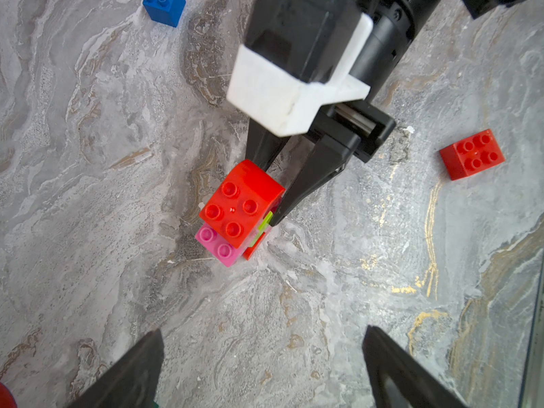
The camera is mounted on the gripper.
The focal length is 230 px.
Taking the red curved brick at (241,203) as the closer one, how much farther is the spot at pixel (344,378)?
about 0.064 metres
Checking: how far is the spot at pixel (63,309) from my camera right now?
about 0.231 metres
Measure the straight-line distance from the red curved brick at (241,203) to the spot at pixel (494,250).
about 0.249 metres
